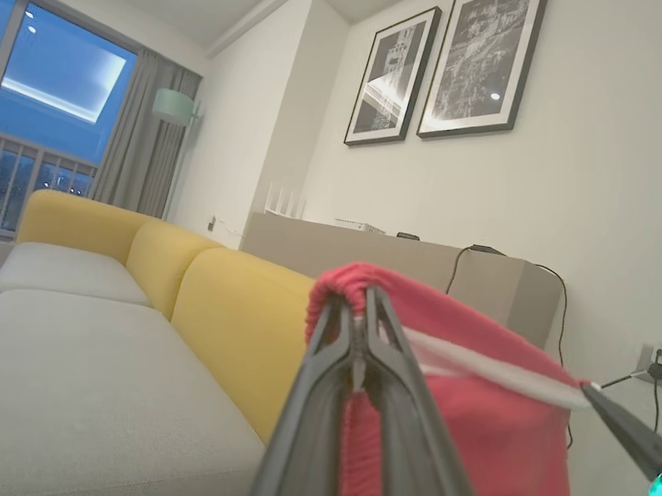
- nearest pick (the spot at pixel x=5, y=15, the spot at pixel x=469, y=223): the spot at pixel x=469, y=223
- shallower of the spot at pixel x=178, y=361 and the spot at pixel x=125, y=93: the spot at pixel x=178, y=361
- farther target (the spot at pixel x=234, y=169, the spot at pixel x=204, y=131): the spot at pixel x=204, y=131
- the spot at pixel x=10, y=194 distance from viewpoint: 2.7 m
